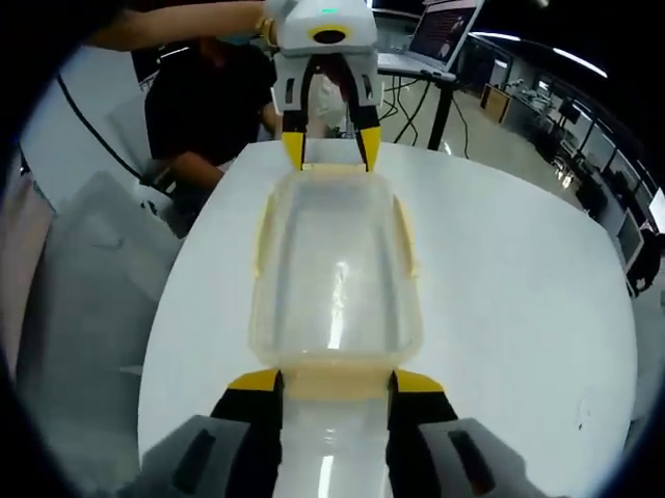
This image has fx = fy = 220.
Is the spot at (278, 168) at a shallower depth than the spot at (505, 375)? Write 1 for yes and 0 for no. -> 0
Is the spot at (293, 405) at a shallower depth than the spot at (487, 327)? Write 1 for yes and 0 for no. -> 1
Is the spot at (274, 346) at a shallower depth than the spot at (513, 272)? Write 1 for yes and 0 for no. -> 1
In three-dimensional space, how far apart are the spot at (293, 405) and the spot at (505, 375)? No need to be exact. Tell me briefly. -> Roughly 8 in in a straight line.
What distance is the spot at (273, 294) from the camera at? No need to be exact. Tell me briefly. -> It's roughly 7 in from the lens.
Based on this photo, what's the distance between the spot at (487, 327) and the spot at (513, 272)? No need to be exact. Tell me briefly. -> Estimated: 4 in.
How distant is the spot at (273, 294) from the spot at (278, 168)? No need to be exact. Tell me briefly. -> Around 8 in.
